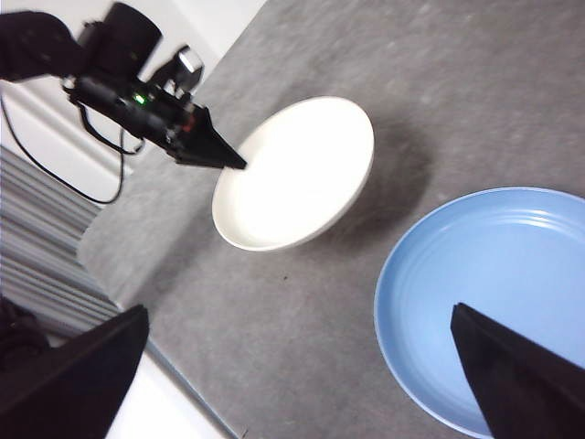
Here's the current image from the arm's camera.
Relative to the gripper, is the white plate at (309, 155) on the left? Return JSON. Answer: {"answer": false}
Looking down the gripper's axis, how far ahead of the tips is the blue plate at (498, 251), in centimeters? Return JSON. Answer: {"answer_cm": 20.5}
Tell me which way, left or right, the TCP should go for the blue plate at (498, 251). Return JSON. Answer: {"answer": "right"}
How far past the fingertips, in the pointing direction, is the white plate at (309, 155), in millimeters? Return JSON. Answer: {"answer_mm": 352}
